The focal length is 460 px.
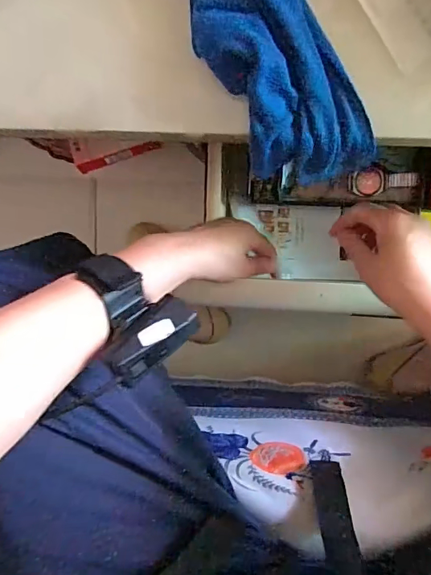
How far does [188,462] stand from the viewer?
16.24 inches

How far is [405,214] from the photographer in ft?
1.195

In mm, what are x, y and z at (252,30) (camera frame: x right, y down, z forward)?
(25, -168, 296)

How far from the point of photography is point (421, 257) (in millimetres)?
351

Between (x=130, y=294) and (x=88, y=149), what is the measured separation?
277mm

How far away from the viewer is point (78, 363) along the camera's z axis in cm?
31.9

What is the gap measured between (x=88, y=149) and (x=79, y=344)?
1.023 ft

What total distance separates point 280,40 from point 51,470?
32.9cm

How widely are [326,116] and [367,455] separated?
355 millimetres

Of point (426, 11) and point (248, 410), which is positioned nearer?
point (426, 11)

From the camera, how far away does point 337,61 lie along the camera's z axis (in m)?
0.304

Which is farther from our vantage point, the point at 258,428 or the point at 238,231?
the point at 258,428

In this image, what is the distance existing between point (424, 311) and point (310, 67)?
193mm

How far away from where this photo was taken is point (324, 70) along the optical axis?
11.95 inches

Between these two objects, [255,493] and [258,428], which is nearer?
[255,493]

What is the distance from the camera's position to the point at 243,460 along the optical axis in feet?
1.588

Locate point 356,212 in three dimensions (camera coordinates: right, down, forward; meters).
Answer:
(0.128, -0.067, 0.400)

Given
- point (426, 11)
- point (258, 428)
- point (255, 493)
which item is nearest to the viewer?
point (426, 11)

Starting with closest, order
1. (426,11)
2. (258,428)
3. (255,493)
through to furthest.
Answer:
(426,11) < (255,493) < (258,428)

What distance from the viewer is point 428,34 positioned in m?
0.300

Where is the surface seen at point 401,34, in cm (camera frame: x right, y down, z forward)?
(13.0, -17.6, 30.3)

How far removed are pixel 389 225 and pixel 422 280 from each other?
0.179ft

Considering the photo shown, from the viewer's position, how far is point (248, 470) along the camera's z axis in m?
0.469
